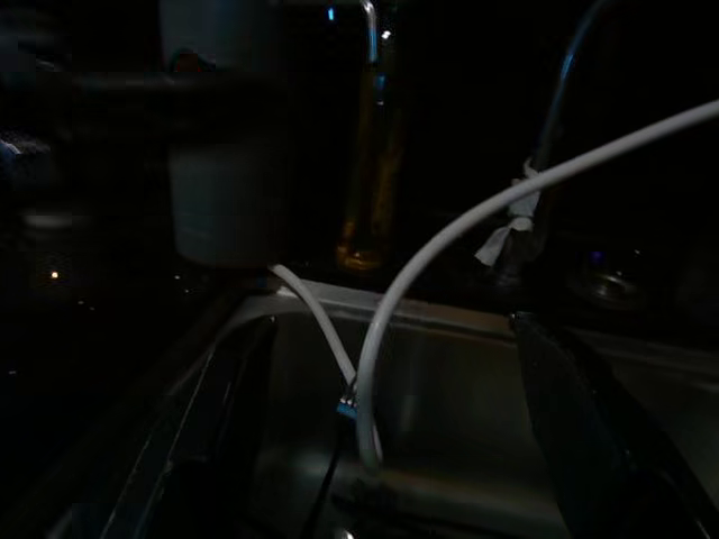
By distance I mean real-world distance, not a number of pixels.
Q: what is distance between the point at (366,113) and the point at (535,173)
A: Just about 16.8cm.
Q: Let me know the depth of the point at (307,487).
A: Around 44.4cm.
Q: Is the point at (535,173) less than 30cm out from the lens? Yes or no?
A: no
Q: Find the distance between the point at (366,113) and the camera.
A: It's about 40.8cm away.
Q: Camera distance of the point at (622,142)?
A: 31.5cm, roughly.
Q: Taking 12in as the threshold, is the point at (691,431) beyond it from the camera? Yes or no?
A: yes
